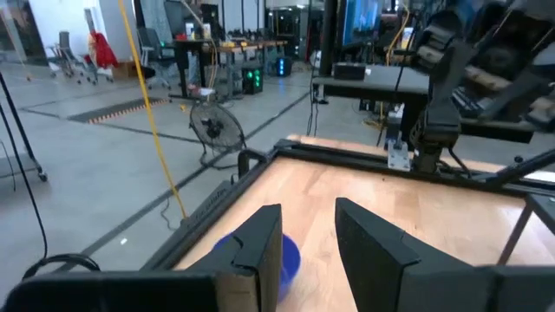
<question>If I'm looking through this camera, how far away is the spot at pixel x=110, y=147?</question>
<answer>Around 10.1 feet.</answer>
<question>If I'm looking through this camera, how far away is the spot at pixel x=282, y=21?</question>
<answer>Around 19.3 feet.</answer>
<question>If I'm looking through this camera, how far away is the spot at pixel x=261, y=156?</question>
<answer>Around 2.3 feet.</answer>
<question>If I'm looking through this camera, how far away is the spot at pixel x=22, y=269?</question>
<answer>Around 5.0 feet.</answer>
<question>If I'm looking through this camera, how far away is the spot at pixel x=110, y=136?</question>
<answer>Around 11.1 feet.</answer>
